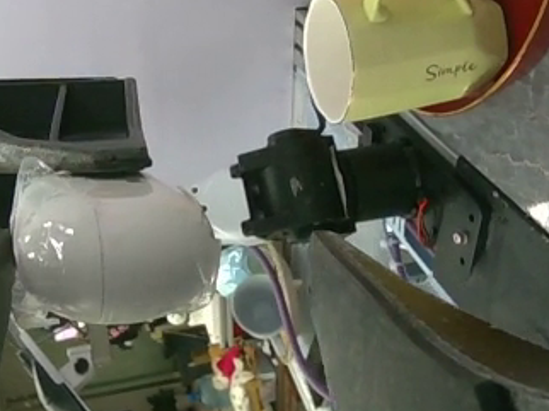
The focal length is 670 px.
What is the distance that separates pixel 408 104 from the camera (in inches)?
16.94

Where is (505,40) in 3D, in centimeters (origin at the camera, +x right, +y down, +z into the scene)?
(14.2, -10.3, 43.1)

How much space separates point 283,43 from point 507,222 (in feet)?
1.41

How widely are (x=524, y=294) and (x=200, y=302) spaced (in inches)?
15.50

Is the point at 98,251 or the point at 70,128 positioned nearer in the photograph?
the point at 98,251

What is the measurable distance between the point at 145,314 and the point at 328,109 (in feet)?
1.10

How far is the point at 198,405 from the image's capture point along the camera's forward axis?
532.6cm

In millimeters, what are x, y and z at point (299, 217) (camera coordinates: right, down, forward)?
(17, 8, 519)

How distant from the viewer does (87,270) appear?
0.12m

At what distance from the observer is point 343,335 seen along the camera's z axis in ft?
0.40

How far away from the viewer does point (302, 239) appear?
1.771 feet

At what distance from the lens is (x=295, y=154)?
1.718ft

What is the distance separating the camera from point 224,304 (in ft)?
4.88

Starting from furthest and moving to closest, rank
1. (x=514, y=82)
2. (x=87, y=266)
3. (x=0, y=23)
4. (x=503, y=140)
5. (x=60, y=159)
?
(x=0, y=23), (x=503, y=140), (x=514, y=82), (x=60, y=159), (x=87, y=266)

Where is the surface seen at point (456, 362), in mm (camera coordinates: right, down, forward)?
(20, 18, 81)

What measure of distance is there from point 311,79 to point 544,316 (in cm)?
21.4

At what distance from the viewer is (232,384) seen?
4.28 m

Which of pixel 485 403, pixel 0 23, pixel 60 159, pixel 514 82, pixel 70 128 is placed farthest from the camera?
pixel 0 23

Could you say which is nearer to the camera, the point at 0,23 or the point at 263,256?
the point at 0,23

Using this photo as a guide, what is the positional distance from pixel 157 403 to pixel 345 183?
505.8cm

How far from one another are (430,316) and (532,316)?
0.41 m

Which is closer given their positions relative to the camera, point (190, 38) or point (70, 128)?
point (70, 128)

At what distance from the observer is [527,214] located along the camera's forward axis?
46.3 centimetres
